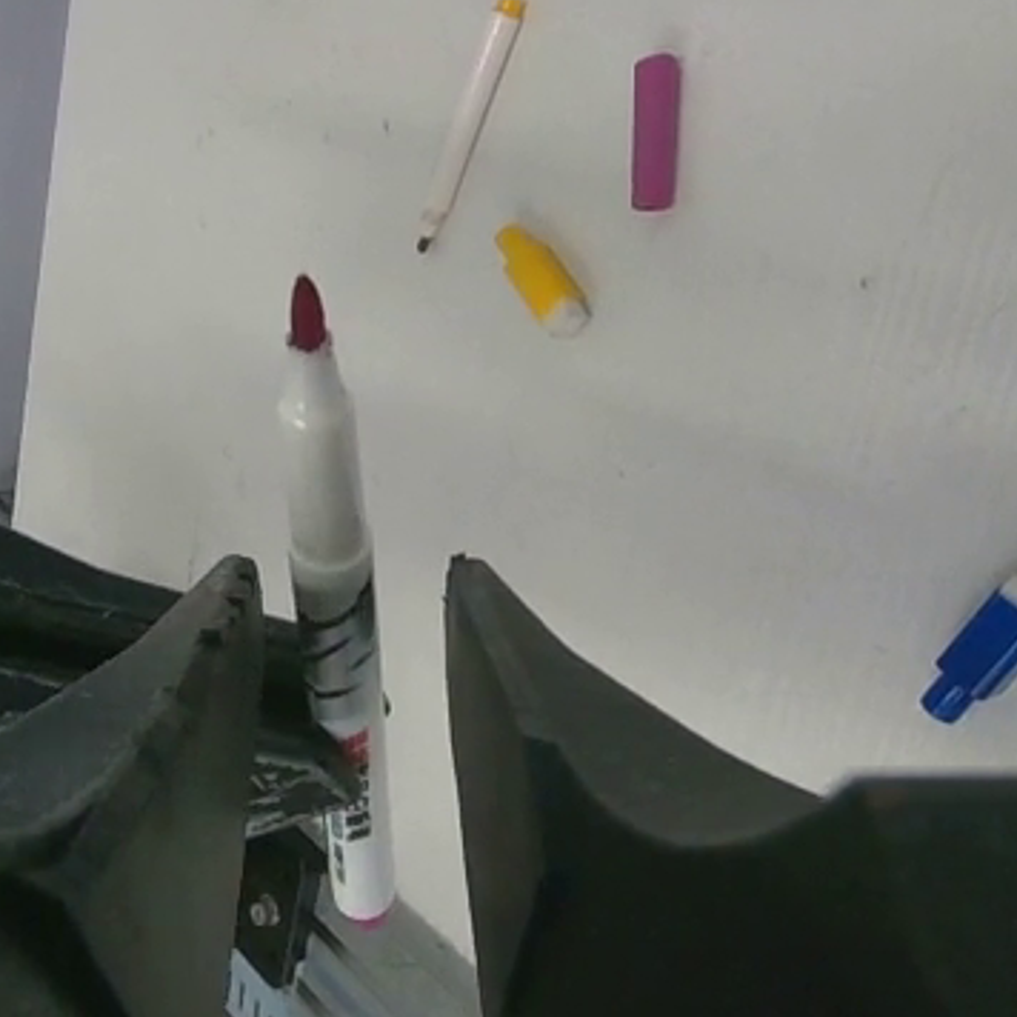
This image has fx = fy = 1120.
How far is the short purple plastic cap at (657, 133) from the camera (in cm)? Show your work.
Real size: about 4.3 cm
Edges: (657, 52), (657, 209)
Size in the image = 209 - 52 = 157 px
Distance = focal length * real size / size in the image = 1120 * 4.3 / 157 = 30.7 cm
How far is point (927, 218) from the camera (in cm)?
25.9
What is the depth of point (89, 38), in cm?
59.5
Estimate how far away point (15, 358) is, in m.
0.741
